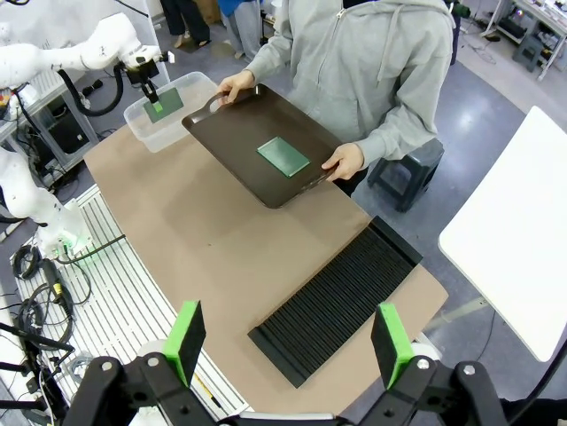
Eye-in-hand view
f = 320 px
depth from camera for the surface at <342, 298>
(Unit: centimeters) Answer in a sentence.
The range from the camera to the surface at <342, 298> is 79.0 centimeters.

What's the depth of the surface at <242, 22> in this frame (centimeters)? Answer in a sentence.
The surface at <242, 22> lies at roughly 214.1 centimeters from the camera.

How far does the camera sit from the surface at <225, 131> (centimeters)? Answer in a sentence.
The surface at <225, 131> has a depth from the camera of 82.6 centimeters.

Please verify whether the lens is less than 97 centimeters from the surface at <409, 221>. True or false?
False.

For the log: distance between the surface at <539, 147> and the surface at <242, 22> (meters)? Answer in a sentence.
The actual distance between the surface at <539, 147> and the surface at <242, 22> is close to 2.187 meters.

